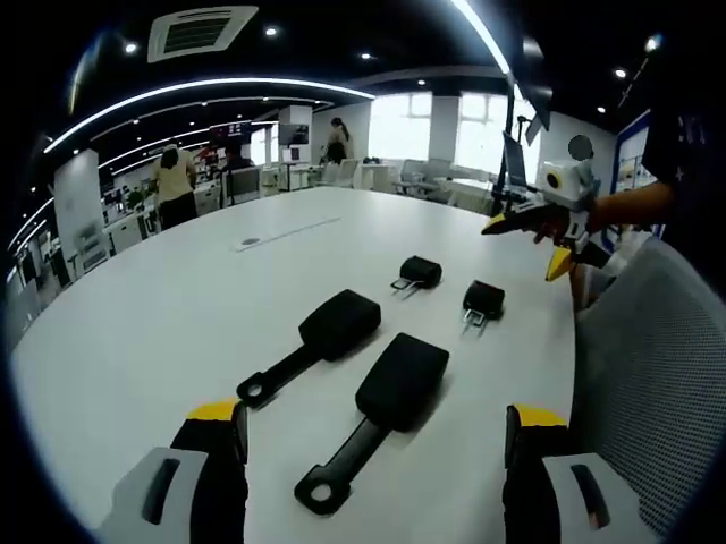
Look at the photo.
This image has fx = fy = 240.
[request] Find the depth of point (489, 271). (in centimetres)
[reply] The depth is 37.7 cm.
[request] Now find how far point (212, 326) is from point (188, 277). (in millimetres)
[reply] Best guess: 189 mm.
